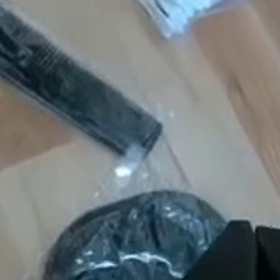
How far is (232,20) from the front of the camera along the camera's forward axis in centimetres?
33.3

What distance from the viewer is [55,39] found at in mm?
302

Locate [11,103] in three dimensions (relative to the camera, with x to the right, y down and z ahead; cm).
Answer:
(-6.1, -1.7, 28.6)

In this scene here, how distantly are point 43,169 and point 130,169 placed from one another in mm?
42

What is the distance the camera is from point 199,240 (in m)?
0.282

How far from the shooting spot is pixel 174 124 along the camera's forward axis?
1.000 ft

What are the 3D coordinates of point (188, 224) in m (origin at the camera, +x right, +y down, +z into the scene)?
(0.025, 0.042, 0.283)

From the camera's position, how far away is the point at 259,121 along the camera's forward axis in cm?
31.8

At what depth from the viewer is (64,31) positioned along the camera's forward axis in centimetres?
30.5

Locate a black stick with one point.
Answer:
[43, 68]

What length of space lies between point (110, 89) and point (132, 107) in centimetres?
1.4

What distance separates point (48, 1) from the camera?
0.307 metres

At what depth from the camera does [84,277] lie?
26.3cm

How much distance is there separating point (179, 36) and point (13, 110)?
0.101 meters

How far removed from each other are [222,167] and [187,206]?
3.2 centimetres

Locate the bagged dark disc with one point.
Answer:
(130, 268)

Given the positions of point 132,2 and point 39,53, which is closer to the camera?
point 39,53

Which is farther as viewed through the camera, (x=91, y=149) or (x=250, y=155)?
(x=250, y=155)
